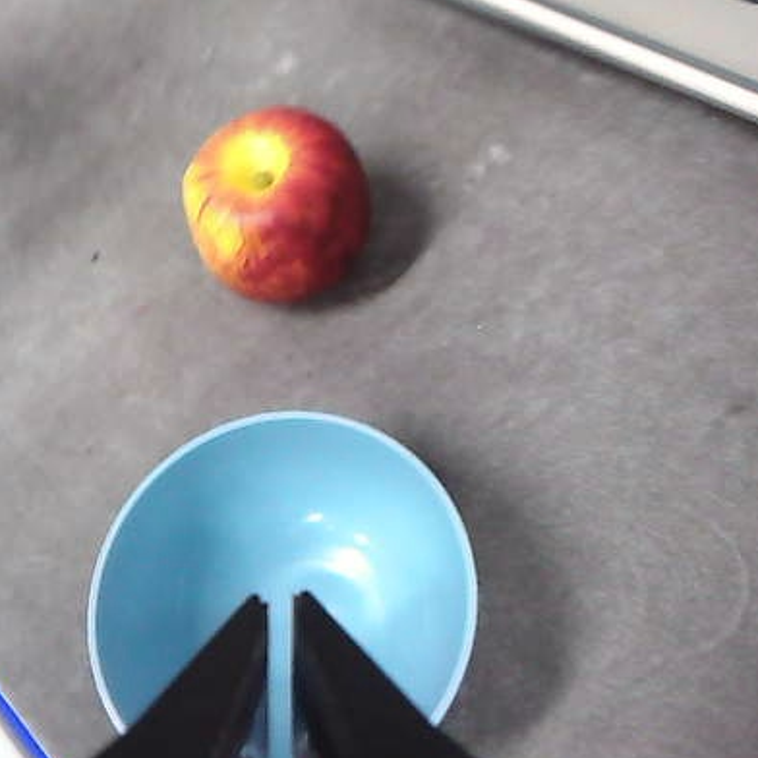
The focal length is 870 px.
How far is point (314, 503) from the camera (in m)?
0.31
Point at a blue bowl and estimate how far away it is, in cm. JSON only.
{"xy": [281, 505], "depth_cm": 31.5}
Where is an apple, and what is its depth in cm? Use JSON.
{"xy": [275, 186], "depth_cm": 32.2}
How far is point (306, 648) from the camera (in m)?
0.10
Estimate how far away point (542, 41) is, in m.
0.40
